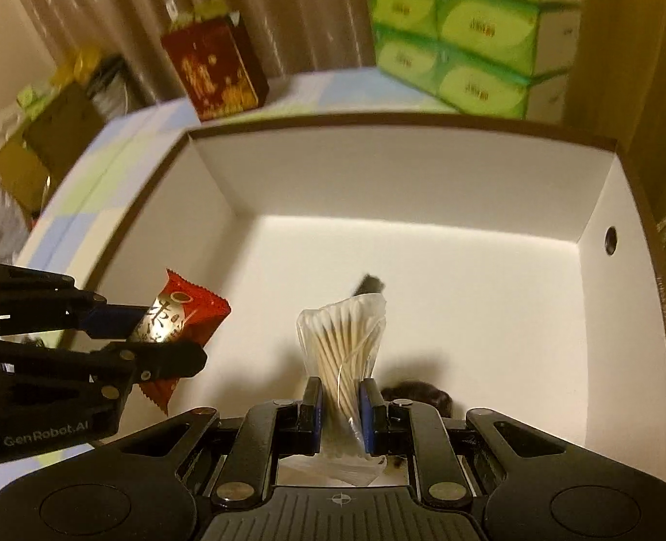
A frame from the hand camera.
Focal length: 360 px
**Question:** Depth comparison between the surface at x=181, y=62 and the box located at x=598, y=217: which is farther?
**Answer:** The surface at x=181, y=62 is deeper.

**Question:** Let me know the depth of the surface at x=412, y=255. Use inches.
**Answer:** It's roughly 11.5 inches from the lens.

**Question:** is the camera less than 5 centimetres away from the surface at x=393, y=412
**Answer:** No.

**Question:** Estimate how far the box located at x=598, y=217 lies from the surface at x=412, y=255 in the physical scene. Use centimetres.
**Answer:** That's roughly 15.6 centimetres.

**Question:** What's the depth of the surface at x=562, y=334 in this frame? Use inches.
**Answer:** 8.9 inches from the camera.

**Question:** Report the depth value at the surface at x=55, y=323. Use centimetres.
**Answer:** About 14.2 centimetres.

